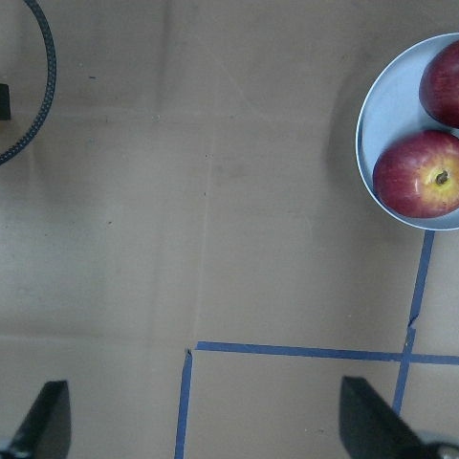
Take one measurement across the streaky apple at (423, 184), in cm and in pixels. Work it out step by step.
True span ≈ 7.6 cm
Edges: (423, 131), (423, 217)
Apparent span = 217 − 131 = 86 px
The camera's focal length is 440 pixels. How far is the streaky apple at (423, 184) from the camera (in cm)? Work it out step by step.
Depth = focal length × true span ÷ apparent span = 440 × 7.6 ÷ 86 = 38.9 cm
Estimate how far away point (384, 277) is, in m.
0.466
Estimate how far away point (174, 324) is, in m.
0.475
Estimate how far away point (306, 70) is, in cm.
42.5
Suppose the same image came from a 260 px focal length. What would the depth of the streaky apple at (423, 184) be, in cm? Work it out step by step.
Depth = focal length × true span ÷ apparent span = 260 × 7.6 ÷ 86 = 23.0 cm
